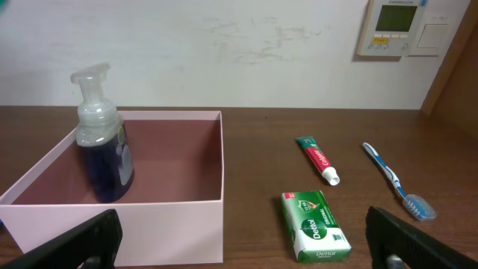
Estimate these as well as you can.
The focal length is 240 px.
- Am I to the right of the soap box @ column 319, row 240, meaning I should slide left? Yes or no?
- no
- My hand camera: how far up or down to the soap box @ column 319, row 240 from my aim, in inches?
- down by 5.4 in
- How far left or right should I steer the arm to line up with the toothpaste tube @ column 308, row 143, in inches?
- right by 5.2 in
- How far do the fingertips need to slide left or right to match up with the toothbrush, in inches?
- right by 9.6 in
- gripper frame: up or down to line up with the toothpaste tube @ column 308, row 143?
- down
